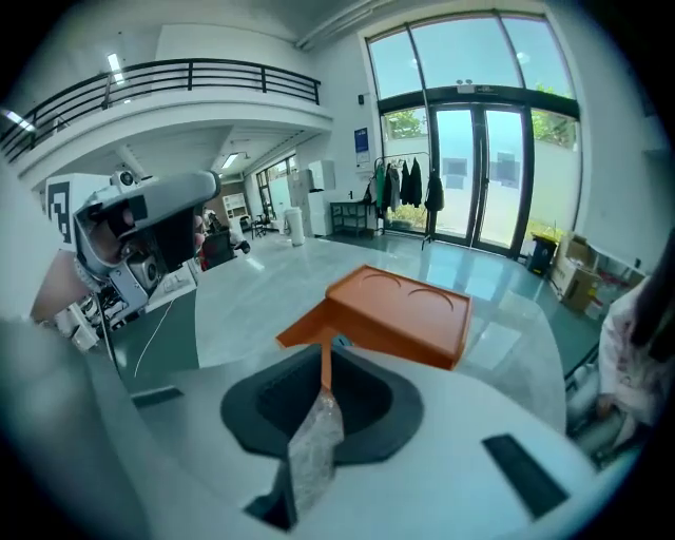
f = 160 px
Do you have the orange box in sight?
yes
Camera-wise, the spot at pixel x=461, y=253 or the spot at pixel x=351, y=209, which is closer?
spot at pixel x=461, y=253
